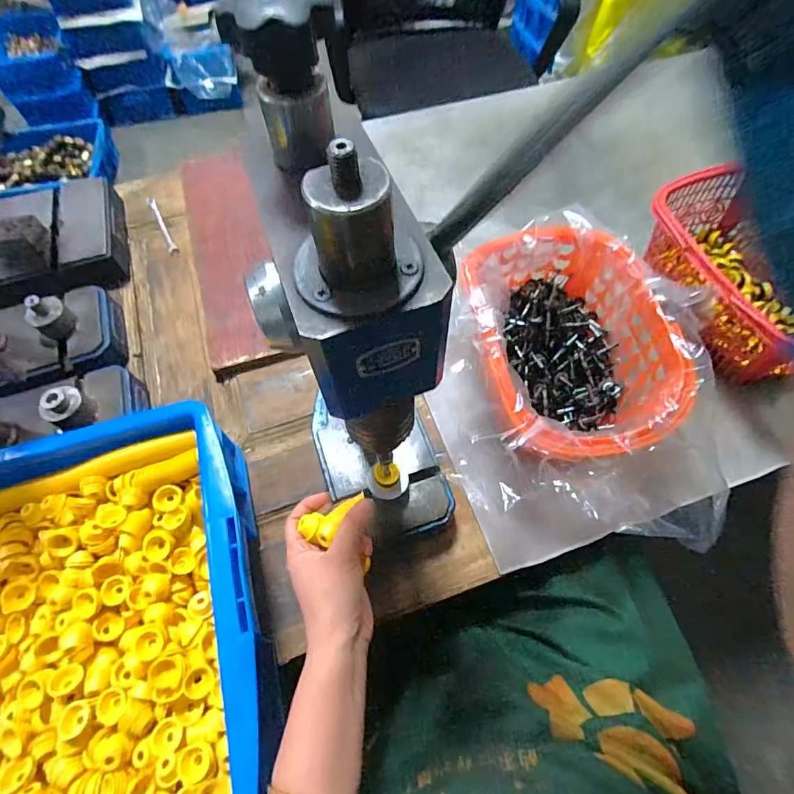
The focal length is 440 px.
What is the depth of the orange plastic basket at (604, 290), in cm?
49.4
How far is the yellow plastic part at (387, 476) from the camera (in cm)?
43.7
